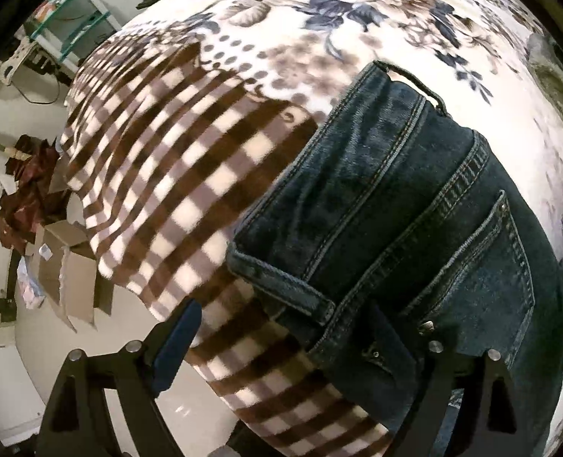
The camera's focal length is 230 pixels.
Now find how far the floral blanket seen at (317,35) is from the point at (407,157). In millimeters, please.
~169 mm
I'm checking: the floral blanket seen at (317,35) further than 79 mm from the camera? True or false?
True
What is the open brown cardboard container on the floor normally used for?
It is normally used for storing or shipping things.
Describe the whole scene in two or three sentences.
A dark blue denim garment lies folded on a cover with brown checks and a floral pattern. Black gripper parts reach in from the bottom of the view. On the pale floor to the left there is an open cardboard box and some other clutter.
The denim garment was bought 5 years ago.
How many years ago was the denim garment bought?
5 years ago
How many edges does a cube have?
Twelve edges
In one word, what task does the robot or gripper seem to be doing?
Folding
